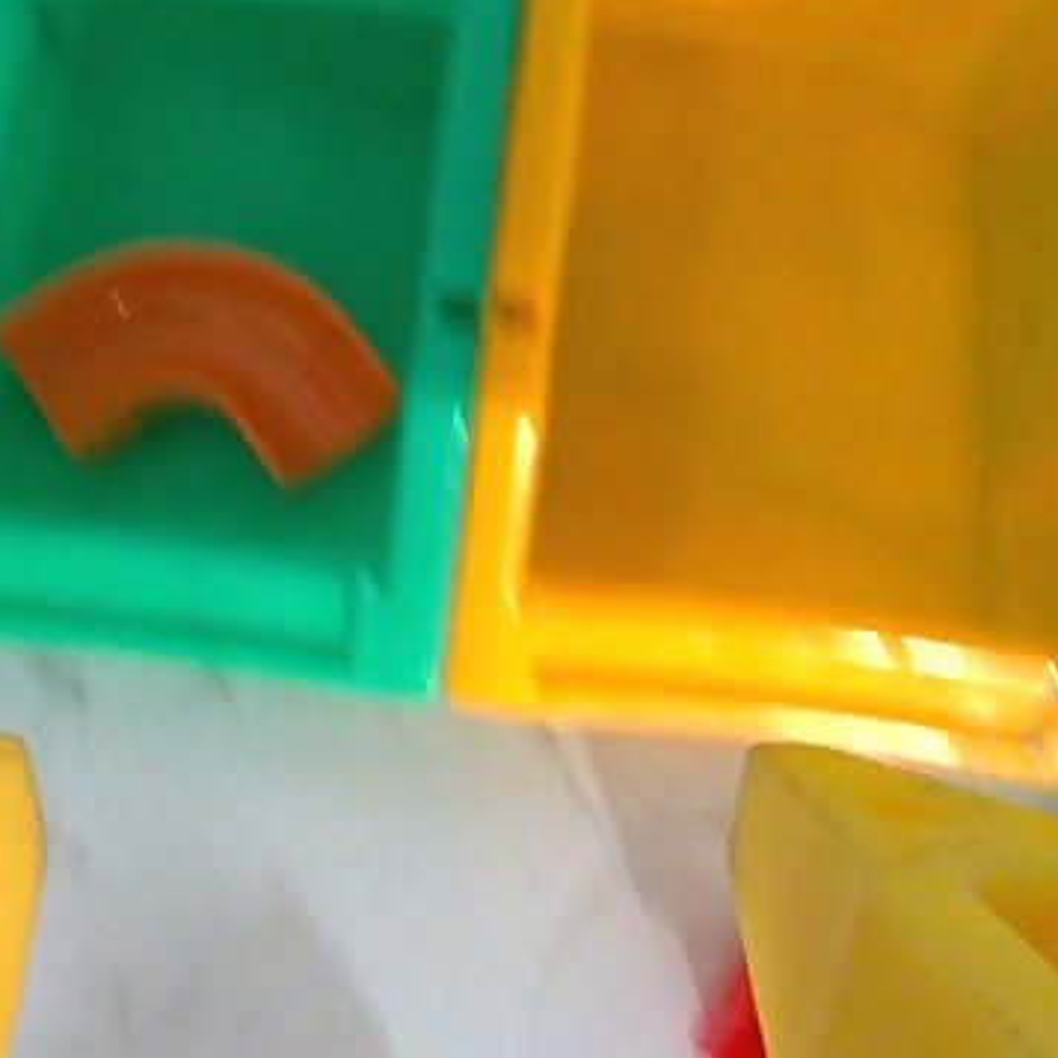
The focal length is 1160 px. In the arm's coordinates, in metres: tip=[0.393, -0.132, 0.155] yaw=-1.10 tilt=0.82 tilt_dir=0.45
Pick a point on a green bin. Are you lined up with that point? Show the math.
Green bin: pixel (143, 238)
Where the gripper would land, going straight down: (372, 796)
Gap right in the picture: about -0.054 m
Gap up in the picture: about 0.125 m
Picture right, in the arm's axes = (cos(yaw), sin(yaw)) = (cos(-1.10), sin(-1.10)) = (0.454, -0.891)
Picture up, in the arm's axes = (-sin(yaw), cos(yaw)) = (0.891, 0.454)
Move = gap right * picture right + gap up * picture up = -0.054 * (0.454, -0.891) + 0.125 * (0.891, 0.454) = (0.087, 0.105) m
Target = tip + move = (0.393, -0.132) + (0.087, 0.105) = (0.480, -0.027) m
Length of the move = sqrt(0.087^2 + 0.105^2) = 0.136 m
Lined up (within 0.02 m)? 0.136 >= 0.02, so no
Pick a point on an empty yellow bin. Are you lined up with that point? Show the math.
Empty yellow bin: pixel (854, 294)
Where the gripper would land, going straight down: (372, 796)
Gap right in the picture: about 0.109 m
Gap up in the picture: about 0.110 m
Picture right, in the arm's axes = (cos(yaw), sin(yaw)) = (cos(-1.10), sin(-1.10)) = (0.454, -0.891)
Picture up, in the arm's axes = (-sin(yaw), cos(yaw)) = (0.891, 0.454)
Move = gap right * picture right + gap up * picture up = 0.109 * (0.454, -0.891) + 0.110 * (0.891, 0.454) = (0.147, -0.047) m
Target = tip + move = (0.393, -0.132) + (0.147, -0.047) = (0.540, -0.179) m
Length of the move = sqrt(0.147^2 + (-0.047)^2) = 0.154 m
Lined up (within 0.02 m)? 0.154 >= 0.02, so no
